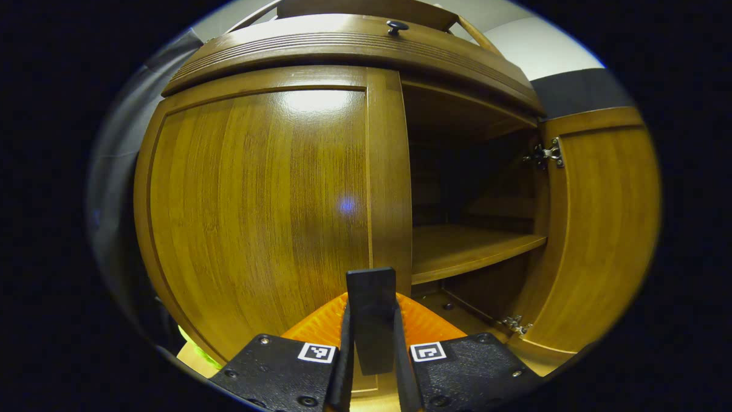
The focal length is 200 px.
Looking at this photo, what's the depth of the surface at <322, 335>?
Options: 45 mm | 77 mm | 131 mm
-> 77 mm
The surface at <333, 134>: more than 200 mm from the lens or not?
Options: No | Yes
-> No
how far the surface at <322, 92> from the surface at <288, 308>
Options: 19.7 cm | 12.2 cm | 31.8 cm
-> 19.7 cm
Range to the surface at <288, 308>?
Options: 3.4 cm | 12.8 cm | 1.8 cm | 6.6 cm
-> 12.8 cm
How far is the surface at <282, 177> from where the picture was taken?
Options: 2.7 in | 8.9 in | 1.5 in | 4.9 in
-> 4.9 in
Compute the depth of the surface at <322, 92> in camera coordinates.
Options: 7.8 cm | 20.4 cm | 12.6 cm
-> 12.6 cm
